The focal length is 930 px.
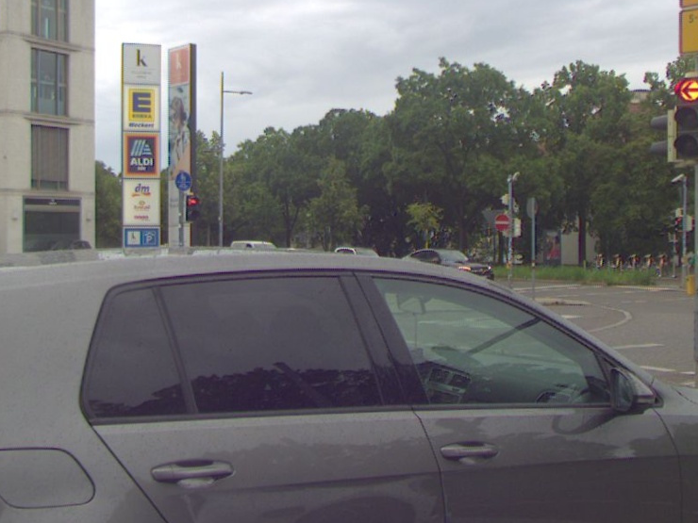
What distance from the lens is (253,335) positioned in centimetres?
333

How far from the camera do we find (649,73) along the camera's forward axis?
227 feet

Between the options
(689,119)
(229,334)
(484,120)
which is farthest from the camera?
(484,120)

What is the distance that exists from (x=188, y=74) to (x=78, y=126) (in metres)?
14.7

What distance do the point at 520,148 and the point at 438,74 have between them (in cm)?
710

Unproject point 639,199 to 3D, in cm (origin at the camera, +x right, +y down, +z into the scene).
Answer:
(1738, -365, 5809)

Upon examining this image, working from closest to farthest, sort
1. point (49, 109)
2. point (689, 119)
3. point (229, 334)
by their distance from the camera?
point (229, 334), point (49, 109), point (689, 119)

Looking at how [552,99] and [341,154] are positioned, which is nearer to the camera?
[552,99]

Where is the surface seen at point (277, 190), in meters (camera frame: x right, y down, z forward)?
(-5.89, -5.55, 75.03)

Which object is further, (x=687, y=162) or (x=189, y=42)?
(x=687, y=162)

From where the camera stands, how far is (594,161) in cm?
6379

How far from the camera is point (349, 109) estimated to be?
71902mm

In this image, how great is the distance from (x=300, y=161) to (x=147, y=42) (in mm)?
36423

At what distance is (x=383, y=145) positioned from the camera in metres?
66.4

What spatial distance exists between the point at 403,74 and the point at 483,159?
943 cm

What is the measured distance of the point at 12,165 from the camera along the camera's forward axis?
46836 mm

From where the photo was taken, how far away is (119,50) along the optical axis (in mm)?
38034

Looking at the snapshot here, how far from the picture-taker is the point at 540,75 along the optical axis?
75.3 meters

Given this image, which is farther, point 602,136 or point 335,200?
point 602,136

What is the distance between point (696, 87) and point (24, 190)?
40.3 meters

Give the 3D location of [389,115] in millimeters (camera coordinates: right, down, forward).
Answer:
(2592, -9489, 63163)

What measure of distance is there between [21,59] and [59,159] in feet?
18.8

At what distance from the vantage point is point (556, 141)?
63.8 meters
